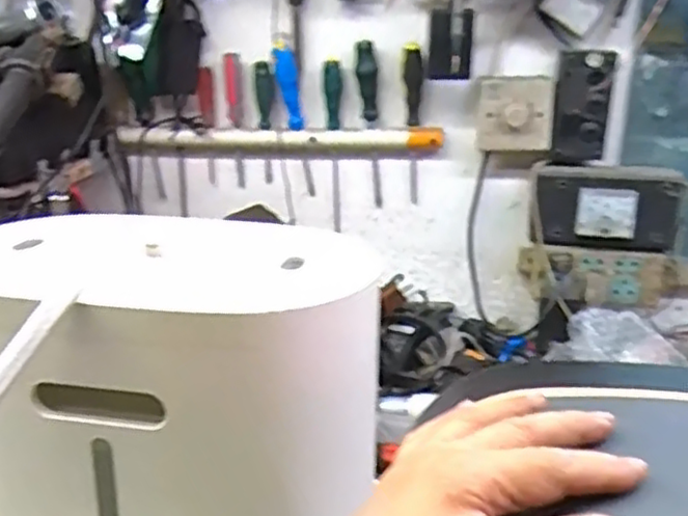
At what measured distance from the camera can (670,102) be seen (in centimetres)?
92.2

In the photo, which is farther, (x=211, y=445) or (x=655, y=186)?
(x=655, y=186)

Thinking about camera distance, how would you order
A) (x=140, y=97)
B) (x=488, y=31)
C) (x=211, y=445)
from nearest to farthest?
(x=211, y=445), (x=488, y=31), (x=140, y=97)

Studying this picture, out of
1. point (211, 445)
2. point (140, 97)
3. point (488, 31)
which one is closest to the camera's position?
point (211, 445)

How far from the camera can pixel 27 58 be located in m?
0.711

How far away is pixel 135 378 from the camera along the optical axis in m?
0.494

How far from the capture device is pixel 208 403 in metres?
0.506

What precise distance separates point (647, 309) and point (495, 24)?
410mm

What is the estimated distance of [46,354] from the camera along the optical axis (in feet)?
1.641

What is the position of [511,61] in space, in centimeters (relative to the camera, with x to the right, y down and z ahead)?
(20.8, -24.5, 92.3)

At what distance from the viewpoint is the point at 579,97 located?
0.890 m

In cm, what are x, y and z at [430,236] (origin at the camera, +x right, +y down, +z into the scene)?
(11.9, -3.0, 102.6)

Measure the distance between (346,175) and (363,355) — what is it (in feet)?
1.659

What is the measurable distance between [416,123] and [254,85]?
21.8 centimetres

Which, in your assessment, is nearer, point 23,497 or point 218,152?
point 23,497

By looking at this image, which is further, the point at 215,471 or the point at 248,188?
the point at 248,188

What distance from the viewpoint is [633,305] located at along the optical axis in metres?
0.948

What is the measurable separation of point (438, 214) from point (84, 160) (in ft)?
1.545

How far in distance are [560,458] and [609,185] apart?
0.647 m

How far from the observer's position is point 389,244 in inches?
40.40

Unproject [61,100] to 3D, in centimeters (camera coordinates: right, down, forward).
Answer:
(-29.4, -16.4, 76.6)

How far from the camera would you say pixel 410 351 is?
0.965 m

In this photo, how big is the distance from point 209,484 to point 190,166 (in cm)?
59.2
